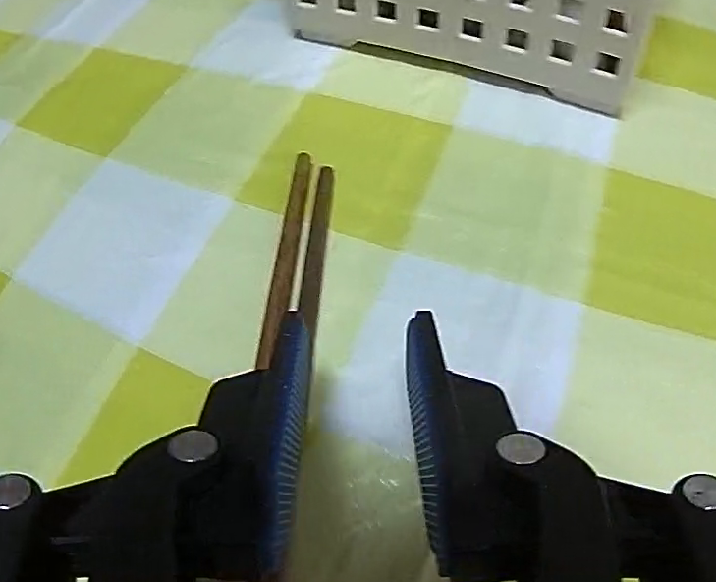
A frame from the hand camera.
Q: What is the depth value of point (34, 353)? Measure in m.
A: 0.165
Q: Let me know the depth of point (499, 5). Measure in m.
A: 0.187
Q: Point (251, 18) or point (262, 339): which one is farther away from the camera?
A: point (251, 18)
